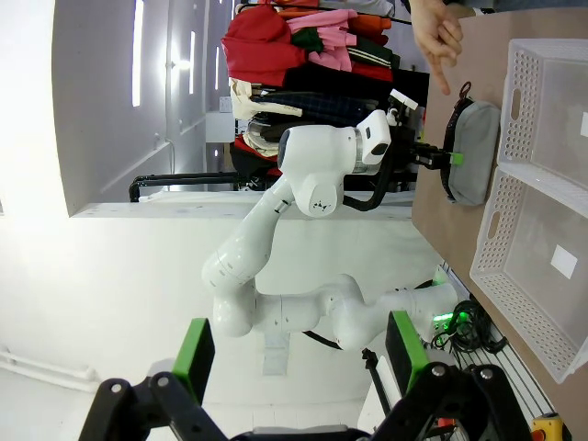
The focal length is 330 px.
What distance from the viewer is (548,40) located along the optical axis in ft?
1.014

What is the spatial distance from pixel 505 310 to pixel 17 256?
294.1 centimetres

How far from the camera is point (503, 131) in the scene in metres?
0.447

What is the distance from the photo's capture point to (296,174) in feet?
1.853

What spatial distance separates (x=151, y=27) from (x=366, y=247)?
10.787 feet

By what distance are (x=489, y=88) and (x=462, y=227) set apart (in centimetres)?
31.5

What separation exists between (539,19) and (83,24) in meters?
2.571

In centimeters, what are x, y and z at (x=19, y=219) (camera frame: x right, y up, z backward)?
(-200.9, 4.9, -183.9)

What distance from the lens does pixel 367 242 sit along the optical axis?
2.008 m

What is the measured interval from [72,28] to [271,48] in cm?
142.9

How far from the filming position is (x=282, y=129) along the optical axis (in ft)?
6.039

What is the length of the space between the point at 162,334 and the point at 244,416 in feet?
3.737

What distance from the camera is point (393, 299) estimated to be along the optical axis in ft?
2.984

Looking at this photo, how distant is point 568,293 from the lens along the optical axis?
0.377 m

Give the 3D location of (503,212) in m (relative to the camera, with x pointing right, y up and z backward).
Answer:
(0.360, 0.023, -0.503)

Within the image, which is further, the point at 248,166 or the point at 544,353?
the point at 248,166

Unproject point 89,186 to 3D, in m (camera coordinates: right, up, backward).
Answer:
(-1.542, 0.291, -2.166)

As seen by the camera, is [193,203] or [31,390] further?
[31,390]

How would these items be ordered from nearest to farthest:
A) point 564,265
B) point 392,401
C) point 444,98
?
point 564,265 < point 444,98 < point 392,401

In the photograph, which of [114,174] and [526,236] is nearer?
[526,236]

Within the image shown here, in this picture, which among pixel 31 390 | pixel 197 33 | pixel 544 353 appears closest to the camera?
pixel 544 353

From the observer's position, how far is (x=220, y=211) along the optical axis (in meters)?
2.040

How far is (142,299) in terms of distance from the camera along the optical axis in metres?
2.155
